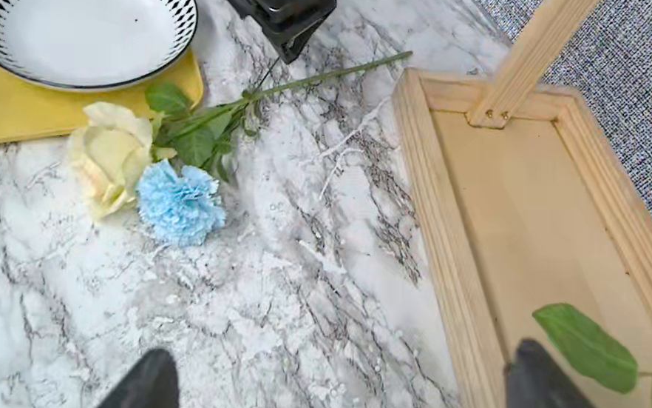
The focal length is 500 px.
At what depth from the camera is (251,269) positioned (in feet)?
1.464

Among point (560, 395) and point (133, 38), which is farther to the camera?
point (133, 38)

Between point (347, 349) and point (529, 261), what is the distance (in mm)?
213

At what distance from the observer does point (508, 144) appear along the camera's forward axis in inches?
23.22

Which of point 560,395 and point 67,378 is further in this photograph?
point 67,378

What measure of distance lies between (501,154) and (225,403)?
38.2cm

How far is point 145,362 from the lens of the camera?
9.7 centimetres

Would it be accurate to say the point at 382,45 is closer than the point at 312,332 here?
No

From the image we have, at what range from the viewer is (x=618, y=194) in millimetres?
537

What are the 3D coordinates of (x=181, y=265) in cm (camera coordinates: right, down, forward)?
(-11.9, 4.3, 43.3)

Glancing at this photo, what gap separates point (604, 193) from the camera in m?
0.552

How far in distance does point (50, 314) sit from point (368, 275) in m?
0.254

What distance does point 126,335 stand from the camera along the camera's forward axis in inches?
15.66

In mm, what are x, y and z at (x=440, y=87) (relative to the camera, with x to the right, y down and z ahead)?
(134, -127, 559)

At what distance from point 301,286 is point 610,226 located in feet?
1.138

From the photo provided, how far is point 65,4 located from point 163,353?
0.546 m

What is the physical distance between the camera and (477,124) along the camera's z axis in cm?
58.8

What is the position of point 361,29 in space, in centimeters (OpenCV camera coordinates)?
(4.8, -22.5, 65.4)

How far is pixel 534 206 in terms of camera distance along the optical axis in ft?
1.813

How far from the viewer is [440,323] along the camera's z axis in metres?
0.467

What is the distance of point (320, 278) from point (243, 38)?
0.295 m

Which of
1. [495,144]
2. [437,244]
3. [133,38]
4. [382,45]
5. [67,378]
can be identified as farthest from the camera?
[382,45]

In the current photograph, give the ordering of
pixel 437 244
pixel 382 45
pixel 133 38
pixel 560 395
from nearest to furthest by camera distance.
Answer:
1. pixel 560 395
2. pixel 437 244
3. pixel 133 38
4. pixel 382 45
